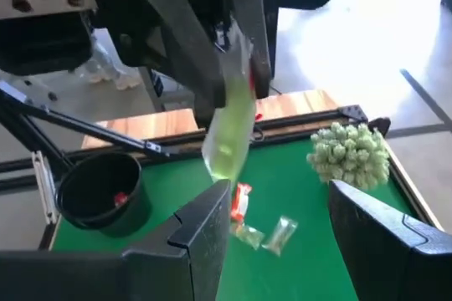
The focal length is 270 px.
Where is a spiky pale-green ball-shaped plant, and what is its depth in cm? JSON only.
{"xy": [350, 155], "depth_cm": 49.0}
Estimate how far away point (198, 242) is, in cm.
6.6
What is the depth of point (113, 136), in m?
0.578
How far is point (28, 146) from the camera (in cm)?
53.6
